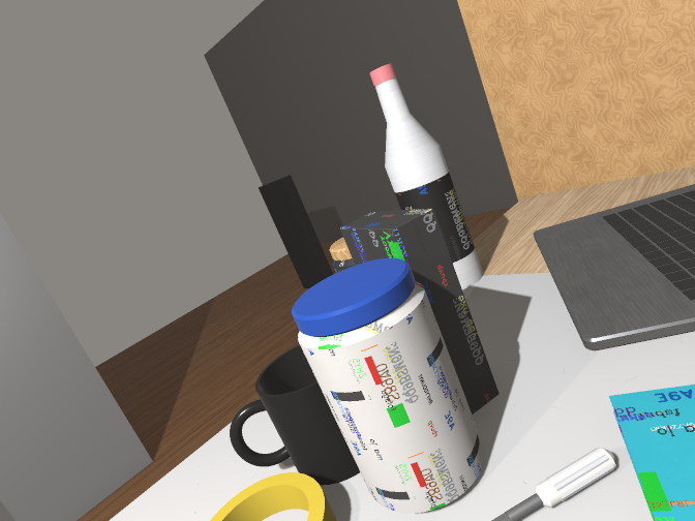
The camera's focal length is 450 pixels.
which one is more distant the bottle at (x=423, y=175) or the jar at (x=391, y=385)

bottle

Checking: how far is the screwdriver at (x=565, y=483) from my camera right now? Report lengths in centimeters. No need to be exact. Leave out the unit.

26

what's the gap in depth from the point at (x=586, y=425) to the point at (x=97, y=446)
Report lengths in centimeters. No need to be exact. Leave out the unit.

165

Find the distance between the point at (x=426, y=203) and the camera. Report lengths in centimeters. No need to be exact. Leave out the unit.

57

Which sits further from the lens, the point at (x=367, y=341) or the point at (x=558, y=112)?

point at (x=558, y=112)

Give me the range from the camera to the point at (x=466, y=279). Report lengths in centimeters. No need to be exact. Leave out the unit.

60

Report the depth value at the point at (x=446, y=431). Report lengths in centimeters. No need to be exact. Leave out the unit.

28

